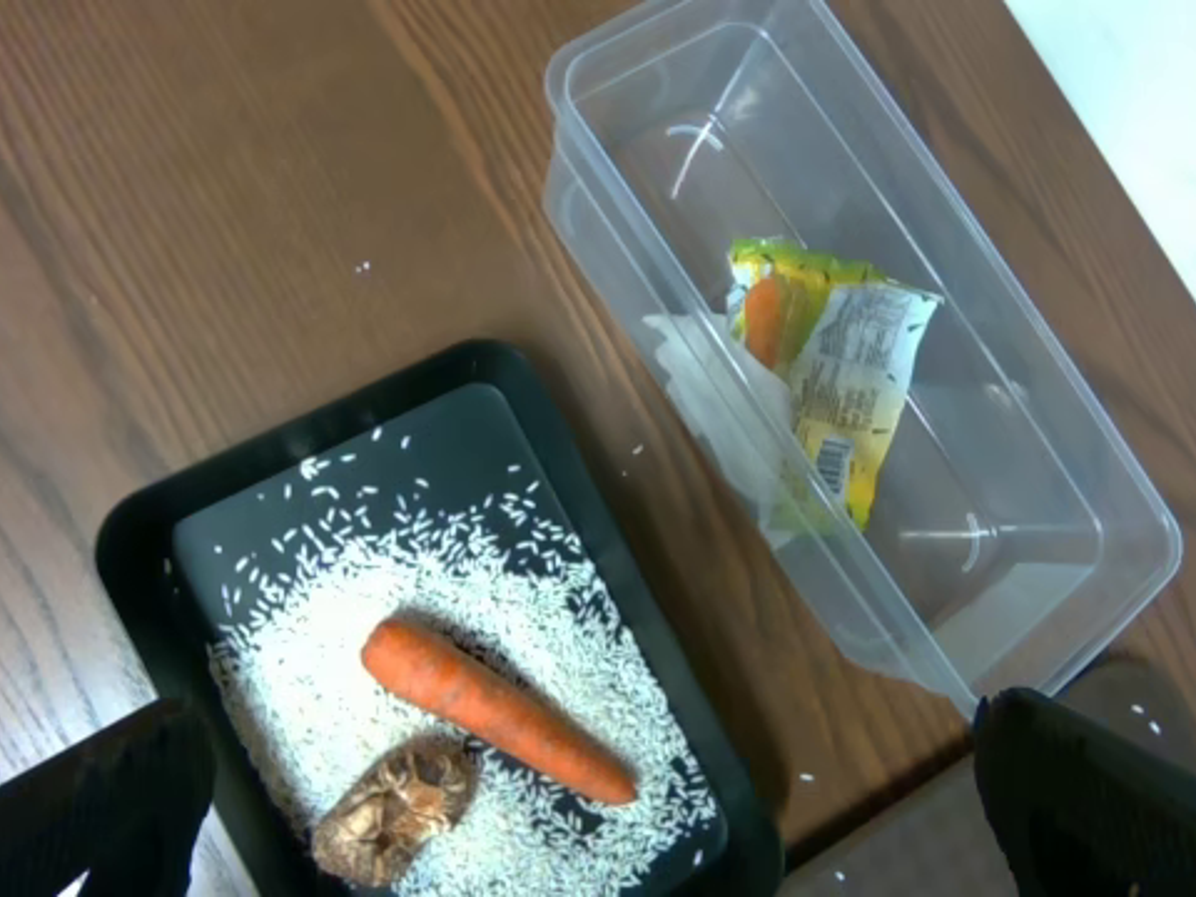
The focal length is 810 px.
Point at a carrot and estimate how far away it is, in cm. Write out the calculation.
Pixel: (417, 661)
Opposite edges: (370, 640), (632, 779)
Apparent size = sqrt((632 - 370)^2 + (779 - 640)^2) = 297 px
Actual size: about 13.1 cm
Depth = focal length * actual size / apparent size = 810 * 13.1 / 297 = 35.7 cm
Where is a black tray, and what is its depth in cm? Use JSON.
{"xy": [183, 512], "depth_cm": 34.1}
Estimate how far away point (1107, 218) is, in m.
0.49
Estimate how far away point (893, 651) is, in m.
0.34
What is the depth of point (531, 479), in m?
0.38
